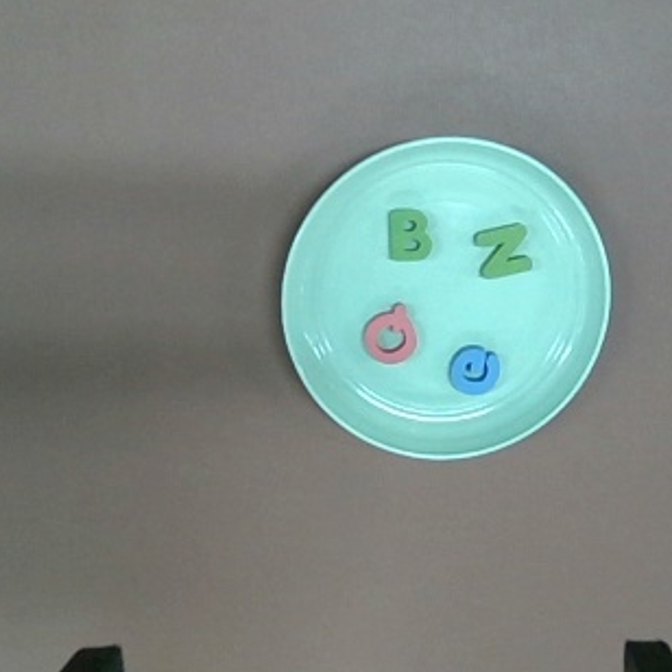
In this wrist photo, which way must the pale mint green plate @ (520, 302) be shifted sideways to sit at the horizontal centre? left
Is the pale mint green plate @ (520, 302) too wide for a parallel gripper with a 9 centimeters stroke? yes
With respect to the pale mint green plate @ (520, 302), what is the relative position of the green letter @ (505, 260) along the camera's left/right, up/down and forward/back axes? 1.1 centimeters to the left / 2.5 centimeters up / 1.1 centimeters back
